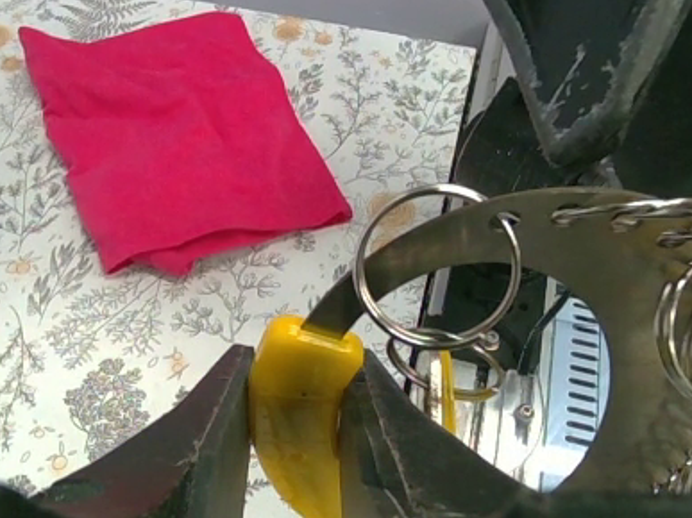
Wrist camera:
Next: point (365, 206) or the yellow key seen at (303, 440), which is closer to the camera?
yellow key seen at (303, 440)
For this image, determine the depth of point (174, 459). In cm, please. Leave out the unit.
8.4
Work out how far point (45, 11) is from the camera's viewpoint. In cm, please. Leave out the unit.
71.2
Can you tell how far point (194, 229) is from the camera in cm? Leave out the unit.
50.7
